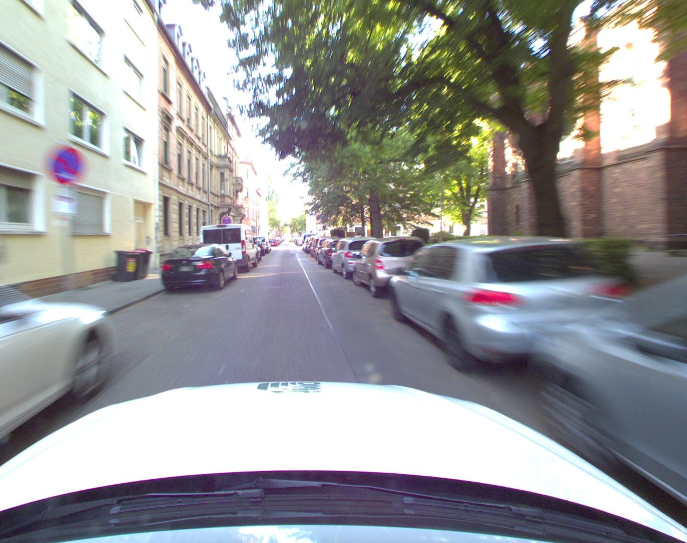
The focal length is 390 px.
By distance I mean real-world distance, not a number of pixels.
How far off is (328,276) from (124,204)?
823 cm

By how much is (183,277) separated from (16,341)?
827cm

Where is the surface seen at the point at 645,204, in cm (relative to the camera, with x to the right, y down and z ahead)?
(1499, -347, 2204)

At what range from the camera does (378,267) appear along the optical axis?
9784mm

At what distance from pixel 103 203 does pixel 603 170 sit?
26183mm

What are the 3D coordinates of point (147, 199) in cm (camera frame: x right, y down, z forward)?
(-873, -314, 1580)

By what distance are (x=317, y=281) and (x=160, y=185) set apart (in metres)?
10.0

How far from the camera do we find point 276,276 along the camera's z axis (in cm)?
1485

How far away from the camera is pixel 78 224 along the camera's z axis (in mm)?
10566

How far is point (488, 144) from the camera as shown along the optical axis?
899 inches

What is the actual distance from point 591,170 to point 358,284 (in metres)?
19.0

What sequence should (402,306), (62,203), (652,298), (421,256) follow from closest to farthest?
(652,298) → (421,256) → (402,306) → (62,203)

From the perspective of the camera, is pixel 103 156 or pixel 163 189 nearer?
pixel 103 156

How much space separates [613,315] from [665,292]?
0.32 m

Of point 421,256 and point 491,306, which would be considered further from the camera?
point 421,256

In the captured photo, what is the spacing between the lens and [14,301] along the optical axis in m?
2.50

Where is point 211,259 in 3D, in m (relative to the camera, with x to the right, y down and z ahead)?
(-3.91, -0.34, 10.81)

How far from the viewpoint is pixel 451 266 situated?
17.0ft

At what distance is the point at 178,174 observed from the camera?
20.8m

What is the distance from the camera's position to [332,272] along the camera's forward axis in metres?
16.7

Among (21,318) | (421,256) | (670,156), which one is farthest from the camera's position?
(670,156)

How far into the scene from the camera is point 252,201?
218ft

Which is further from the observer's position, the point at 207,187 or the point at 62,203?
the point at 207,187
